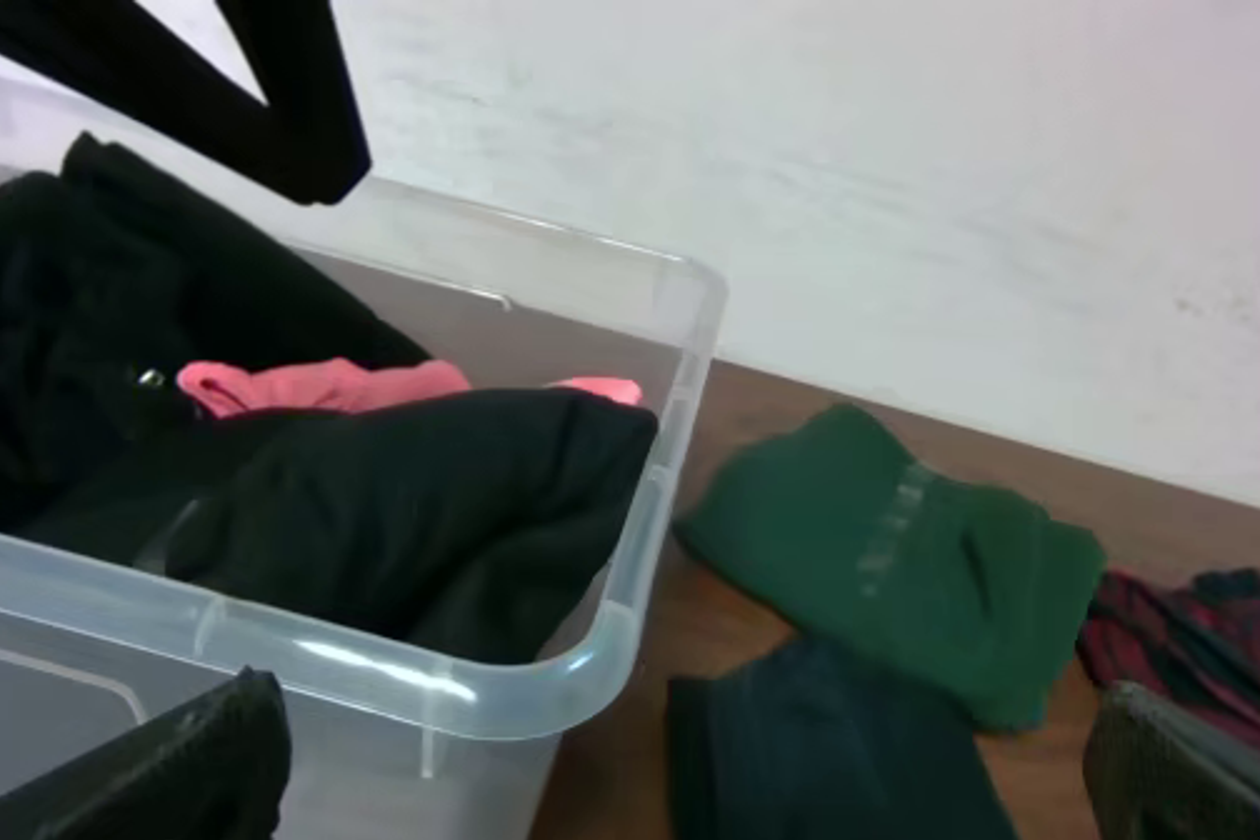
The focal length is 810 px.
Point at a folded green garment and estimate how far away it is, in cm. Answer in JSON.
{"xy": [896, 563], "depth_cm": 35.7}
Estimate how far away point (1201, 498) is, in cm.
59.3
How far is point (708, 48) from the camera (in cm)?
51.6
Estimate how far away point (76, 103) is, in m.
0.365
